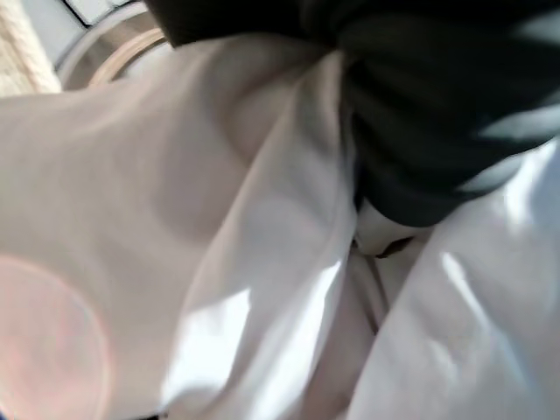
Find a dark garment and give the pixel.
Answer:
(437, 105)

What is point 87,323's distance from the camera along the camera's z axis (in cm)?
11.4

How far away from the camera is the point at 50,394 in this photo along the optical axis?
0.117 meters

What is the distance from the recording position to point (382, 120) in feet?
0.229

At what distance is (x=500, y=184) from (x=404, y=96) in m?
0.034

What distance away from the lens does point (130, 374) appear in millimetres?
108

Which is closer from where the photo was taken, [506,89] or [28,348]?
[506,89]

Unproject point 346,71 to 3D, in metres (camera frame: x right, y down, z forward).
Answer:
(0.016, -0.041, 0.073)

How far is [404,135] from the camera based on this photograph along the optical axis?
0.225 ft

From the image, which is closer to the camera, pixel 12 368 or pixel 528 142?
pixel 528 142

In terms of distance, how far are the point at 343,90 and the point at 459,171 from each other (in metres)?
0.036

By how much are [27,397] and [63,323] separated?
39 millimetres

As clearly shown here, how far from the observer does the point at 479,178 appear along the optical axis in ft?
0.219

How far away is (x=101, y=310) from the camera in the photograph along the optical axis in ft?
0.371

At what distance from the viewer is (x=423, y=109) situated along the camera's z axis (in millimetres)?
64

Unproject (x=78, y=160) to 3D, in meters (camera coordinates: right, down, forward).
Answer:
(-0.079, -0.025, 0.105)

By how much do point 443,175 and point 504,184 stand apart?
20 millimetres
